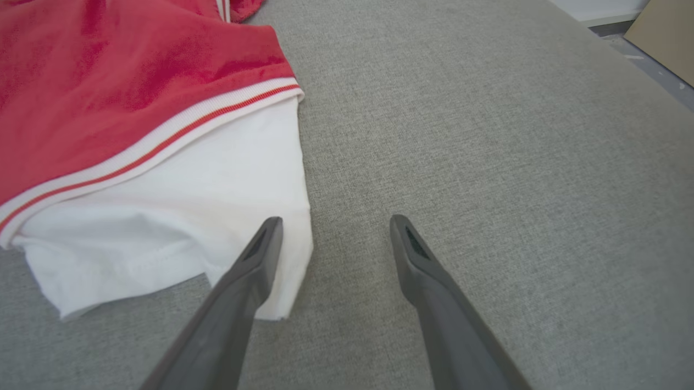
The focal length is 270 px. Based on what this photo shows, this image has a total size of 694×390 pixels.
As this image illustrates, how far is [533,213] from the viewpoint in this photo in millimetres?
126

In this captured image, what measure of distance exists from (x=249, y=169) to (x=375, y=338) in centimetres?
9.6

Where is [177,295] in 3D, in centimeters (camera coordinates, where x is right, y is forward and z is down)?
(-7.3, 11.1, 4.3)

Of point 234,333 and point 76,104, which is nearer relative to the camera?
point 234,333

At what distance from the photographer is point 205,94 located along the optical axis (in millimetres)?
146

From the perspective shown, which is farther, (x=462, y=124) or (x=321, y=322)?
(x=462, y=124)

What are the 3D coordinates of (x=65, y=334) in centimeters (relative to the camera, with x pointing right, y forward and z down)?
(-12.1, 10.4, 5.9)

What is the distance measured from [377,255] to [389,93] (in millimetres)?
98

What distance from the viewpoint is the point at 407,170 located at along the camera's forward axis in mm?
138

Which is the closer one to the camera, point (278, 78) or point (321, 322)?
point (321, 322)

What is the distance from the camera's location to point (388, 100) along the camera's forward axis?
0.529 ft

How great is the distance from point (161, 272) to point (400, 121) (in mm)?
139

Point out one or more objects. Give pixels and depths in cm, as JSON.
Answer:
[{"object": "white sleeve", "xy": [175, 201], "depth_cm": 12.3}]

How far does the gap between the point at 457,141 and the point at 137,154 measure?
0.166 m

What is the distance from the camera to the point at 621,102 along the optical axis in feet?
0.540

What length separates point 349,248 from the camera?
11.9 cm

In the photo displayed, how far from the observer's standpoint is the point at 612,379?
3.65 inches

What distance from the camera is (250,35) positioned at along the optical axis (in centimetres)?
15.0
